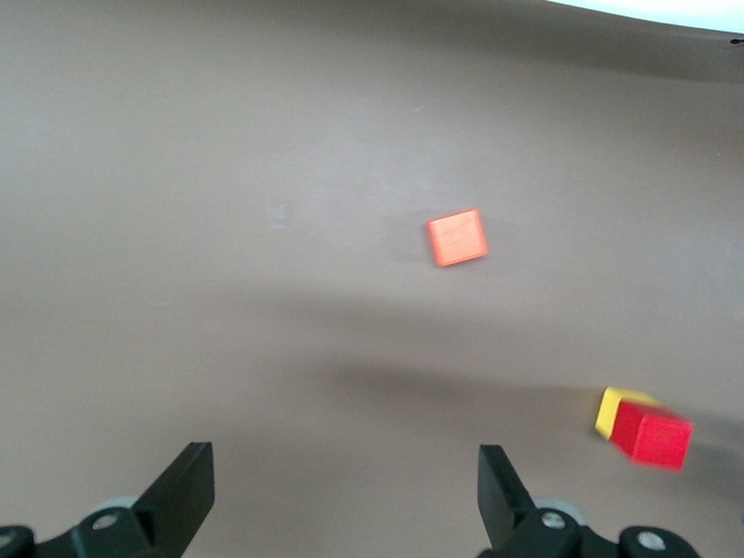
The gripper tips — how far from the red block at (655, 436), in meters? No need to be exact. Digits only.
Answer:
0.40
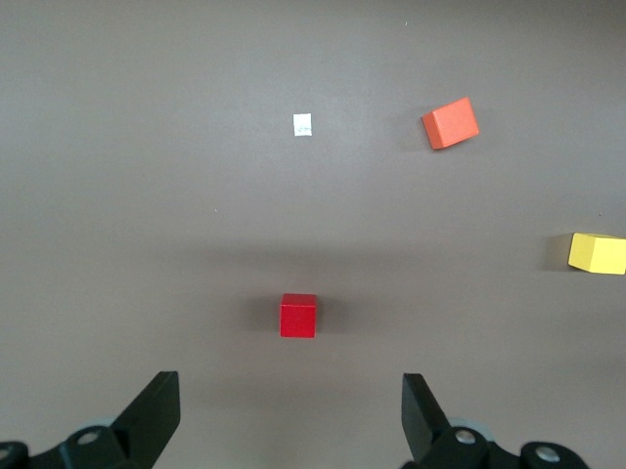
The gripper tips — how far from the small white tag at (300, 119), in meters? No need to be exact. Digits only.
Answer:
0.42
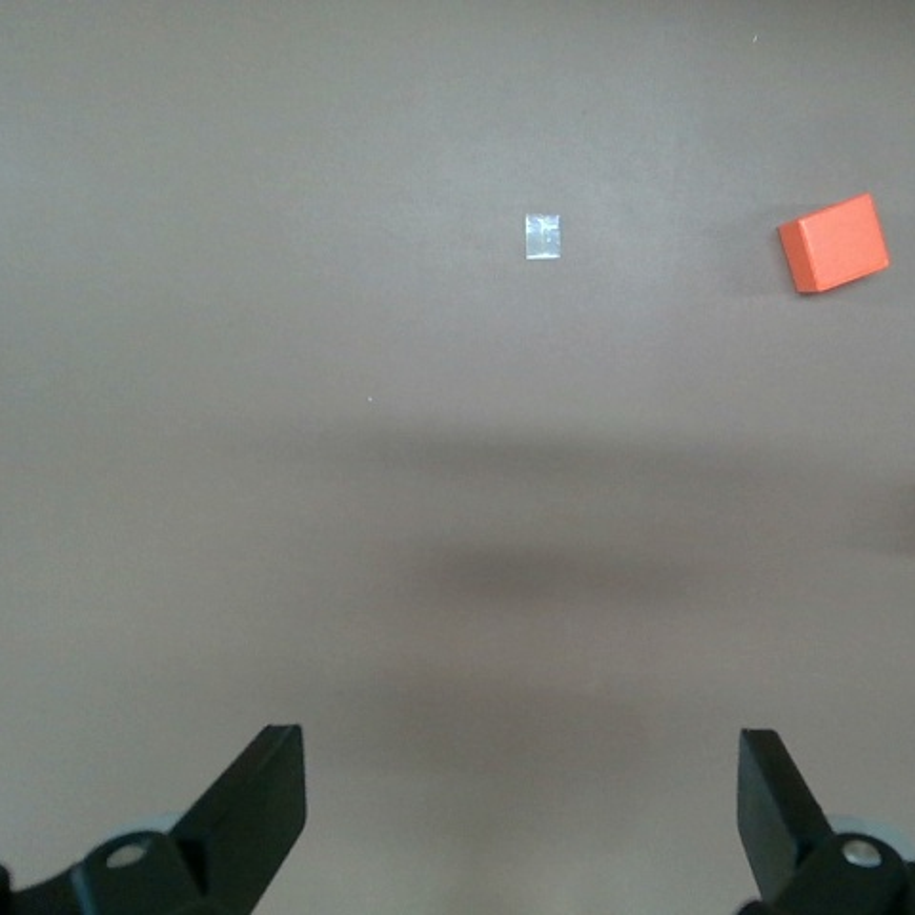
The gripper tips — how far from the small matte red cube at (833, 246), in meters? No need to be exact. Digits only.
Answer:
0.41
